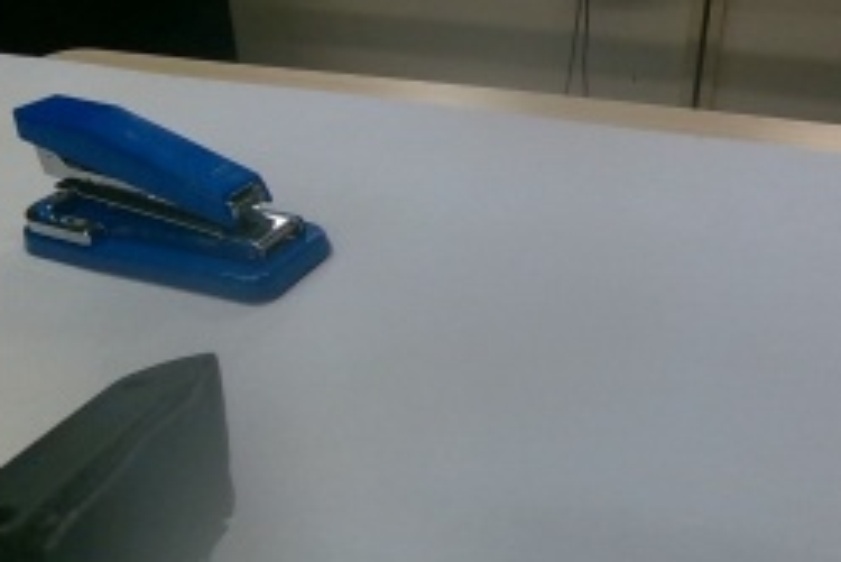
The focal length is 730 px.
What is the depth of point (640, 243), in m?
0.304
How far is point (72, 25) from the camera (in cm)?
104.4
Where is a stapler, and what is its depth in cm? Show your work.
Location: (156, 213)
Endpoints: (150, 281), (181, 137)
Span in the image = sqrt((181 - 150)**2 + (281 - 137)**2) = 147 px
True span ~ 5.8 cm
Distance = focal length * true span / span in the image = 730 * 5.8 / 147 = 28.8 cm
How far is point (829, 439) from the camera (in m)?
0.210
